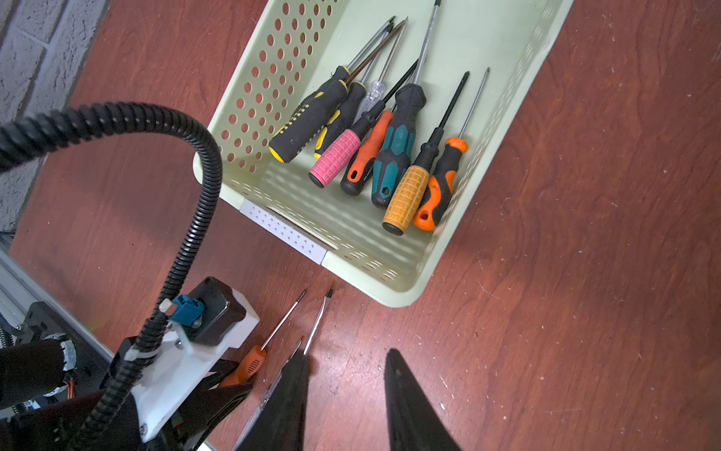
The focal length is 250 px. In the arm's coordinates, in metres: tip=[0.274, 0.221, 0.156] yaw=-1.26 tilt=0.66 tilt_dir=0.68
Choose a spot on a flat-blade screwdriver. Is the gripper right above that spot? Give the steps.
Flat-blade screwdriver: pixel (391, 163)
Spot straight below the gripper: (395, 306)
Offset right in the image ≈ 0.002 m
Offset up in the image ≈ 0.118 m
Image right, in the arm's axes = (cos(yaw), sin(yaw)) = (cos(-1.26), sin(-1.26)) = (0.306, -0.952)
Image up, in the arm's axes = (-sin(yaw), cos(yaw)) = (0.952, 0.306)
Move = offset right × image right + offset up × image up = 0.002 × (0.306, -0.952) + 0.118 × (0.952, 0.306) = (0.113, 0.034) m
New position = tip + move = (0.274, 0.221) + (0.113, 0.034) = (0.387, 0.255) m
Length of the move = √(0.113² + 0.034²) = 0.118 m
Lined up (within 0.02 m)? 0.118 ≥ 0.02, so no
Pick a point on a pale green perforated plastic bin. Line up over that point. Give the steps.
Pale green perforated plastic bin: pixel (309, 35)
Spot straight below the gripper: (395, 306)
Offset right in the image ≈ -0.083 m
Offset up in the image ≈ 0.260 m
Image right, in the arm's axes = (cos(yaw), sin(yaw)) = (cos(-1.26), sin(-1.26)) = (0.306, -0.952)
Image up, in the arm's axes = (-sin(yaw), cos(yaw)) = (0.952, 0.306)
Move = offset right × image right + offset up × image up = -0.083 × (0.306, -0.952) + 0.260 × (0.952, 0.306) = (0.222, 0.159) m
New position = tip + move = (0.274, 0.221) + (0.222, 0.159) = (0.496, 0.380) m
Length of the move = √(0.222² + 0.159²) = 0.273 m
Lined up before moving (within 0.02 m)? 0.273 ≥ 0.02, so no
